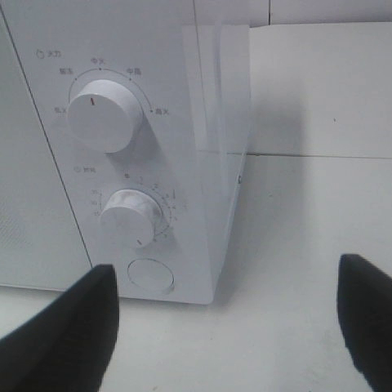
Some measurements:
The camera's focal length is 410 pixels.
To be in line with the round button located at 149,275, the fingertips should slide 50 mm to the left.
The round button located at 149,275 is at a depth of 305 mm.
